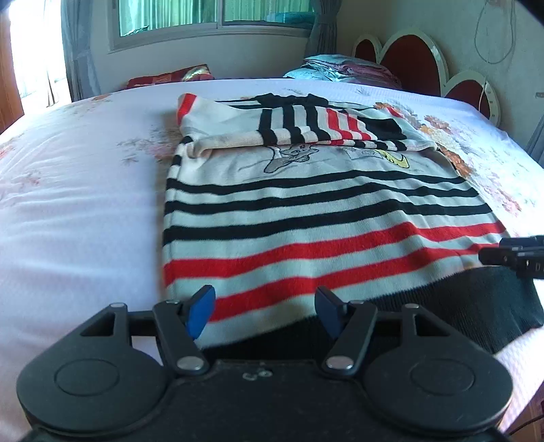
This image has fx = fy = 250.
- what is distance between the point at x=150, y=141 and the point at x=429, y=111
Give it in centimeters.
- ~75.2 centimeters.
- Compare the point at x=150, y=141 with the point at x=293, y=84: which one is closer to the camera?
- The point at x=150, y=141.
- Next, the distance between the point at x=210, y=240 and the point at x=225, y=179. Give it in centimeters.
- ~9.2 centimeters.
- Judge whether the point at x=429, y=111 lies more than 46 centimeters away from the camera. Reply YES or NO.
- YES.
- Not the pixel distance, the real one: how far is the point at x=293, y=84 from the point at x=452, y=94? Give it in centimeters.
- ~108.8 centimeters.
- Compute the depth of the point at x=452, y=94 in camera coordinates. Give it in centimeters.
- ~96.0 centimeters.
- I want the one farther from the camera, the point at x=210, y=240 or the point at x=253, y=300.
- The point at x=210, y=240.
